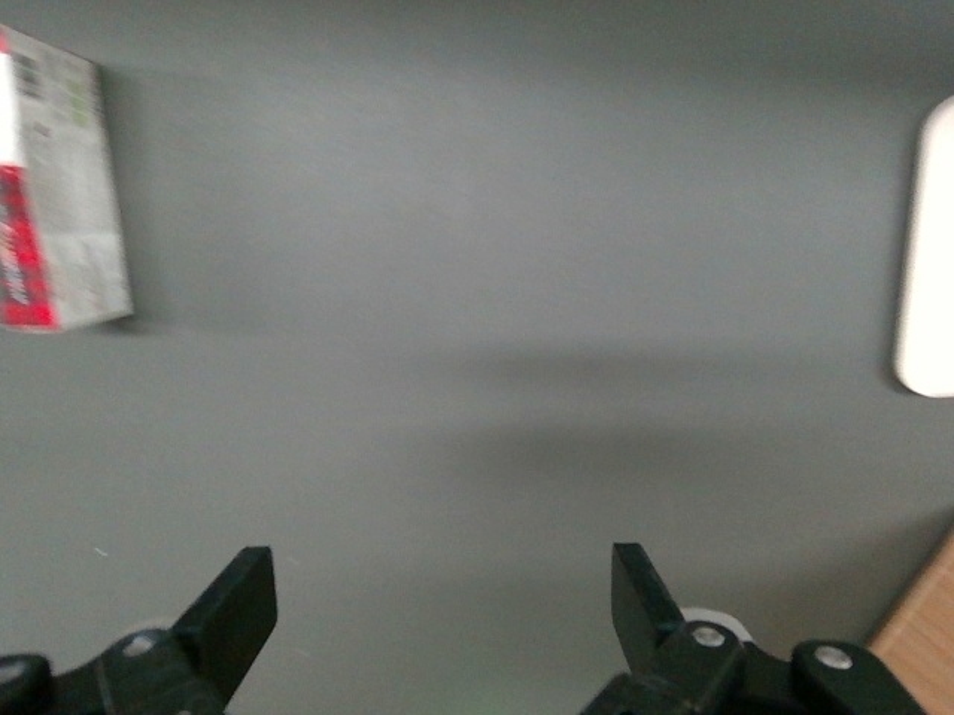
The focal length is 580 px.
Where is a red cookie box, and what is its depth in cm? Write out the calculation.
Location: (60, 195)
Edge pixels: (67, 52), (67, 329)
Size in pixels = 329 − 52 = 277 px
True size ≈ 22.0 cm
Distance = focal length × true size ÷ size in pixels = 580 × 22.0 ÷ 277 = 46.1 cm
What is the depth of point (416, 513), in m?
0.566
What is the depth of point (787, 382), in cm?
53.8
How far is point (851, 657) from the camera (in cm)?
9.3
